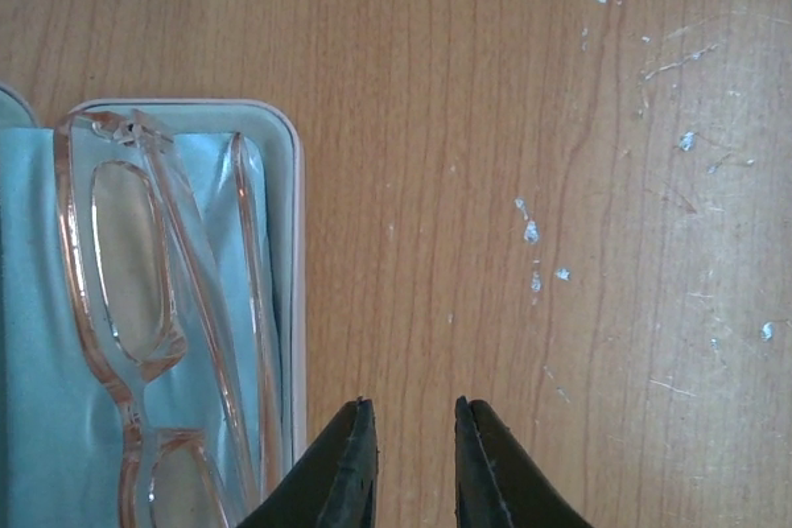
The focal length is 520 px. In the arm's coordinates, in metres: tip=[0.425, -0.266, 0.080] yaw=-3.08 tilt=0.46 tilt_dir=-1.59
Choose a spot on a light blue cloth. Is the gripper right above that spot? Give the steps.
Light blue cloth: pixel (62, 420)
Spot straight below the gripper: (407, 359)
Gap right in the image ≈ -0.093 m
Gap up in the image ≈ -0.010 m
Image right, in the arm's axes = (cos(yaw), sin(yaw)) = (cos(-3.08), sin(-3.08)) = (-0.998, -0.062)
Image up, in the arm's axes = (-sin(yaw), cos(yaw)) = (0.062, -0.998)
Move = gap right * image right + gap up * image up = -0.093 * (-0.998, -0.062) + (-0.010) * (0.062, -0.998) = (0.092, 0.016) m
New position = tip + move = (0.425, -0.266) + (0.092, 0.016) = (0.517, -0.250) m
Distance to move = sqrt(0.092^2 + 0.016^2) = 0.093 m
Lined up (within 0.02 m)? 0.093 >= 0.02, so no
